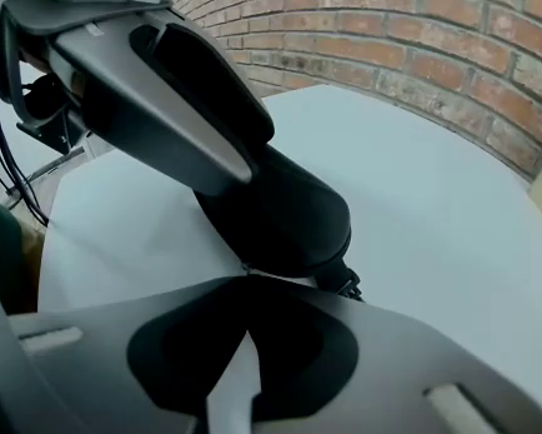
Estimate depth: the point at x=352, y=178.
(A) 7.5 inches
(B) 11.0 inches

A

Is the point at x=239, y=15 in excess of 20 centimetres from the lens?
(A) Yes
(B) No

A

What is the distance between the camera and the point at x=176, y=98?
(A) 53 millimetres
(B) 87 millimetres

A

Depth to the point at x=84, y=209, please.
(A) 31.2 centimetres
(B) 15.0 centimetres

B

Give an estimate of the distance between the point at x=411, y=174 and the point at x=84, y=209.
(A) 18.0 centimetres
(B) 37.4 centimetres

B

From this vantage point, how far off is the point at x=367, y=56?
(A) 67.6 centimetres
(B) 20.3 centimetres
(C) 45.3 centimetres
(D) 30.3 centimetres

D

